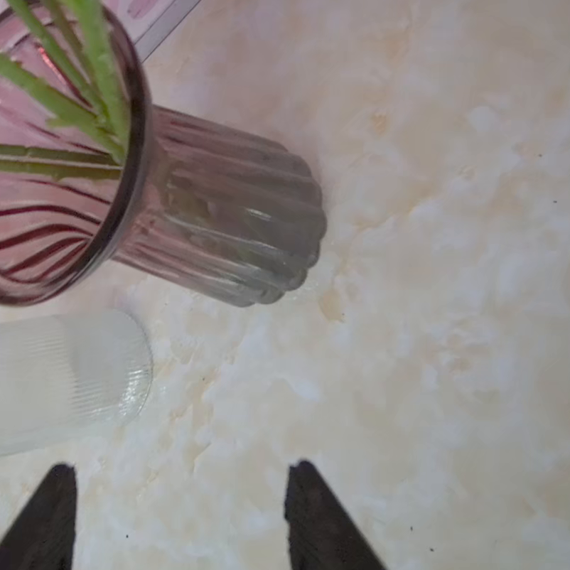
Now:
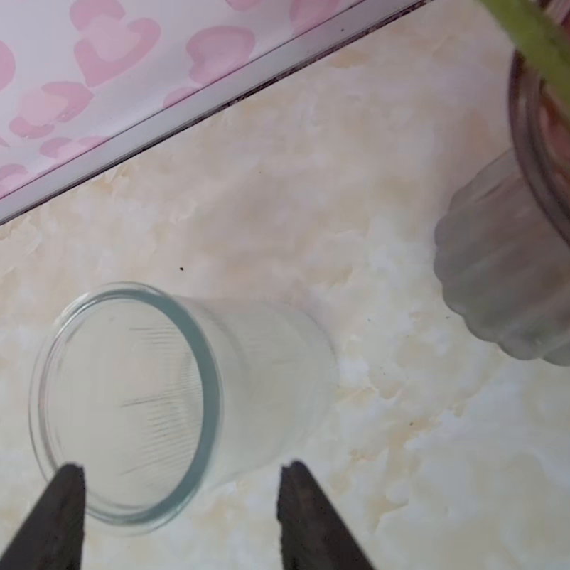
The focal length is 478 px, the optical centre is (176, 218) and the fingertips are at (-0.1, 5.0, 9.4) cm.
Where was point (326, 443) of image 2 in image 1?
[153, 412]
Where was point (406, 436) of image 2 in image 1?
[202, 390]
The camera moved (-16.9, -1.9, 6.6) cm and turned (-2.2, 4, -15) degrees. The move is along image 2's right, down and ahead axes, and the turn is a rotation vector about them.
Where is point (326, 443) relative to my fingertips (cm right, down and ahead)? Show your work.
Match in image 1: (153, 412)
Lens distortion: small
With the camera's turn undone = (153, 412) rotated by (2.2, -4, 15) degrees = (73, 376)
Disparity in x = 73 − 326 = -253 px
Pixels from centre = 73 − 176 = -103 px
Depth = (focal length × move right − pixels from centre × move ahead) / disparity = (478 × (-16.9) − (-103) × 6.6) / (-253) = (-8078.2 − (-679.8)) / (-253) = -7398.4 / (-253) = 29.2 cm
Right of the camera ≈ 9.2 cm
Down from the camera ≈ 12.9 cm
Offset = (right, down, depth) − fingertips = (9.2, 12.9, 29.2) − (-0.1, 5.0, 9.4) = (9.3, 7.9, 19.8) cm
Between the fingers? no
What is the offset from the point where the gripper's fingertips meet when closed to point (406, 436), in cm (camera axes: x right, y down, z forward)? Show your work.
Match in image 1: (202, 390)
Lens distortion: small
With the camera's turn undone = (202, 390) rotated by (2.2, -4, 15) degrees = (126, 367)
Disparity in x = 126 − 406 = -280 px
Pixels from centre = 126 − 176 = -50 px
Depth = (focal length × move right − pixels from centre × move ahead) / disparity = (478 × (-16.9) − (-50) × 6.6) / (-280) = (-8078.2 − (-330)) / (-280) = -7748.2 / (-280) = 27.7 cm
Right of the camera ≈ 13.3 cm
Down from the camera ≈ 11.9 cm
Offset = (right, down, depth) − fingertips = (13.3, 11.9, 27.7) − (-0.1, 5.0, 9.4) = (13.4, 6.9, 18.3) cm
Between the fingers? no
